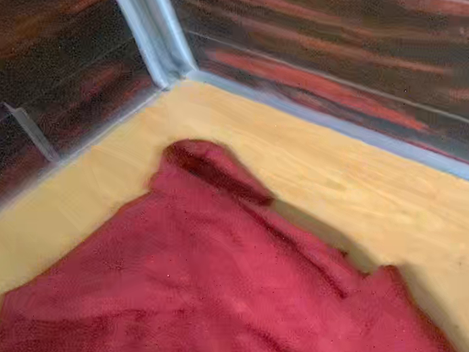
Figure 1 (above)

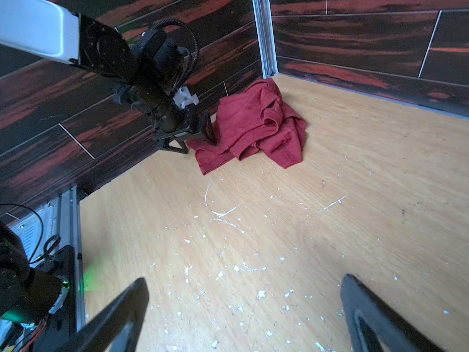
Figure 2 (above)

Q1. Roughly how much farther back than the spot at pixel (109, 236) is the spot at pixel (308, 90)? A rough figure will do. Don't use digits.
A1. fourteen centimetres

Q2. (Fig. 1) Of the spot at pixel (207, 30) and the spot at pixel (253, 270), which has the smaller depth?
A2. the spot at pixel (253, 270)

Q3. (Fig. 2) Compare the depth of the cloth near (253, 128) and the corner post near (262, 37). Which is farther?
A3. the corner post

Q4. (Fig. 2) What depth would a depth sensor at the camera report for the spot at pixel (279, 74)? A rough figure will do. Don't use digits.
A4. sixty-six centimetres

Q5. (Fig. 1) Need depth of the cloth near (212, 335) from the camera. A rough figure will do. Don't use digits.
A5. thirty-five centimetres

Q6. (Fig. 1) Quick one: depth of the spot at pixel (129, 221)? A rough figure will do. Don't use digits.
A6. forty-seven centimetres

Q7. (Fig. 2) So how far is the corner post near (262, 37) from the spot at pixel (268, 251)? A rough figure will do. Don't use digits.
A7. sixty-two centimetres

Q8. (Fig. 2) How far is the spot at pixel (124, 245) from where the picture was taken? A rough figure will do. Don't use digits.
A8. thirty-eight centimetres

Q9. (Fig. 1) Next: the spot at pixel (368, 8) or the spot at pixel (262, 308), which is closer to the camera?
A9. the spot at pixel (262, 308)

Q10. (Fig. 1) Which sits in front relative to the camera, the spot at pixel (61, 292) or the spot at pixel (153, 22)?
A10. the spot at pixel (61, 292)

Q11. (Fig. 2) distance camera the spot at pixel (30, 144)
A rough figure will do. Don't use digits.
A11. forty-seven centimetres

